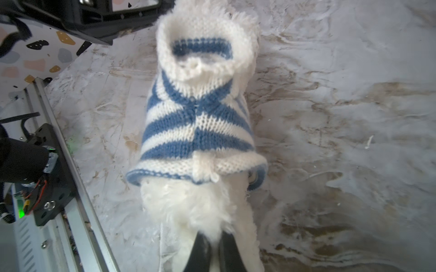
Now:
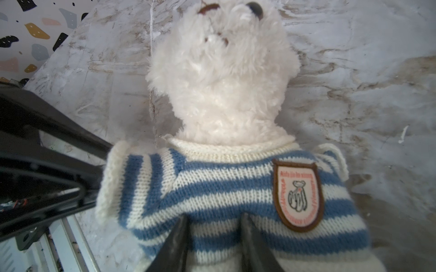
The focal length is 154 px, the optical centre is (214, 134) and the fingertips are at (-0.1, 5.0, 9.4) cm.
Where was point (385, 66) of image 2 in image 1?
[358, 87]
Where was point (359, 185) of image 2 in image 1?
[333, 180]
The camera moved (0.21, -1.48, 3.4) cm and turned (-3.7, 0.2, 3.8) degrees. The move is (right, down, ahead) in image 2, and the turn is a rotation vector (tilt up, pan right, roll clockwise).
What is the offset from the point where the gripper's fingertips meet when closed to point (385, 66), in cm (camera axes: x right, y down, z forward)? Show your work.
In image 1: (358, 87)
Lens distortion: small
Corrected for the turn = (358, 87) rotated by (3.7, -0.2, -3.8) degrees = (357, 66)
Shift in x = 357 - 385 = -28 px
Pixels from centre = 357 - 214 = 143 px
Depth = (focal length * move right - pixels from centre * move ahead) / shift = (154 * 0.21 - 143 * 3.4) / (-28) = (32.34 - 486.2) / (-28) = -453.86 / (-28) = 16.2 cm
Right of the camera ≈ 18.0 cm
Down from the camera ≈ -6.7 cm
Offset = (right, down, depth) - fingertips = (18.0, -6.7, 16.2) - (-0.1, 5.0, 9.4) = (18.1, -11.7, 6.8) cm
Between the fingers? no
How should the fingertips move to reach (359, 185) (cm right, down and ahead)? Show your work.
In image 1: (333, 180)
Lens distortion: small
Corrected for the turn = (333, 180) rotated by (3.7, -0.2, -3.8) degrees = (333, 161)
Shift in x = 333 - 359 = -26 px
Pixels from centre = 333 - 214 = 119 px
Depth = (focal length * move right - pixels from centre * move ahead) / shift = (154 * 0.21 - 119 * 3.4) / (-26) = (32.34 - 404.6) / (-26) = -372.26 / (-26) = 14.3 cm
Right of the camera ≈ 13.5 cm
Down from the camera ≈ 4.4 cm
Offset = (right, down, depth) - fingertips = (13.5, 4.4, 14.3) - (-0.1, 5.0, 9.4) = (13.6, -0.6, 4.9) cm
Between the fingers? no
